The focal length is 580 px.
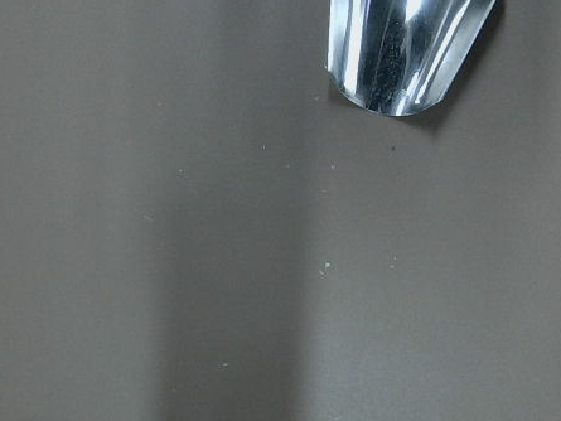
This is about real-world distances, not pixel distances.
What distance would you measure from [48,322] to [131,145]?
0.406 feet

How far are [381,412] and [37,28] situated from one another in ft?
1.055

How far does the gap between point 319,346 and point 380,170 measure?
0.367 feet

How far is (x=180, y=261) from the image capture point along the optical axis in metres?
0.366

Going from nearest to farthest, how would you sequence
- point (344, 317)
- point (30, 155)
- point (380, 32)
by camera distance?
point (380, 32) < point (344, 317) < point (30, 155)

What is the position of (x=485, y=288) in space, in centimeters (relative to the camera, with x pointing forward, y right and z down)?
(33.9, 12.1, 4.6)

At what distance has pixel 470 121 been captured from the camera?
1.108 ft

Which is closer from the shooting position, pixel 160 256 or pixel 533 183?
pixel 533 183

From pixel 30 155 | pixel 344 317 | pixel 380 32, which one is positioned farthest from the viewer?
pixel 30 155

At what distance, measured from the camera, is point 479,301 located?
0.340m

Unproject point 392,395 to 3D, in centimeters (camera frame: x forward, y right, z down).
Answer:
(34.9, 6.7, 11.0)

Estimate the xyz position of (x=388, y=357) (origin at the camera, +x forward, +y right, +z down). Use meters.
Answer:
(0.349, 0.065, 0.088)

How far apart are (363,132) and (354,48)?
0.050m

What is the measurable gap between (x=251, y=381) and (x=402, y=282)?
0.360 ft

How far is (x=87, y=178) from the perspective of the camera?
373mm

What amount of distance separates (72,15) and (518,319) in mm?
332

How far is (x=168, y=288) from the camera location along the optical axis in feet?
1.205

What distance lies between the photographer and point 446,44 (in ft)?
1.031

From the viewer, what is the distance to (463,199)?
34.0cm

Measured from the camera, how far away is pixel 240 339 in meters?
0.361

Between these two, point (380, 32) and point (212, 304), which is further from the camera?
point (212, 304)

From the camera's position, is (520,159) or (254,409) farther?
(254,409)

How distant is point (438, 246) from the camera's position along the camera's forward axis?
13.50 inches
